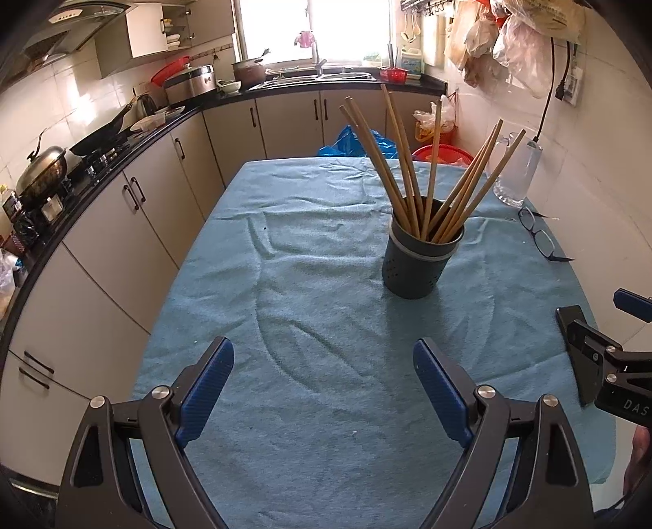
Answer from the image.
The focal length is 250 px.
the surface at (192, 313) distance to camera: 0.293 m
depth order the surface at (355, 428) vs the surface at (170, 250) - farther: the surface at (170, 250)
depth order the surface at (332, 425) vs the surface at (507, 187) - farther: the surface at (507, 187)
